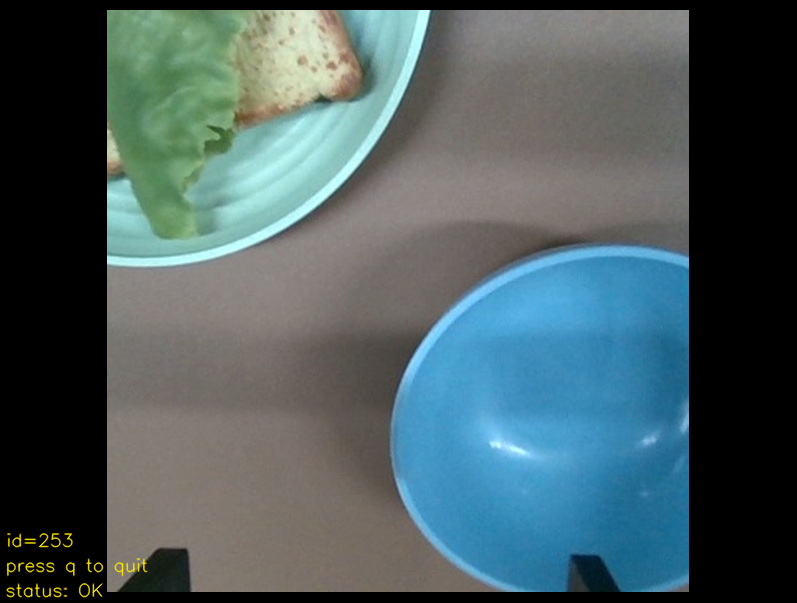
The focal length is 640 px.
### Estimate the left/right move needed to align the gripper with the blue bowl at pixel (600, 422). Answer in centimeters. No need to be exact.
Right: 8 centimetres.

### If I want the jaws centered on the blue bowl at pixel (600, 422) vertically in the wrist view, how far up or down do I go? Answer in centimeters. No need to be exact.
Up: 2 centimetres.

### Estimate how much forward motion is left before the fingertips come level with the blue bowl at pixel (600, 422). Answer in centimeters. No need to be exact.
About 10 centimetres.

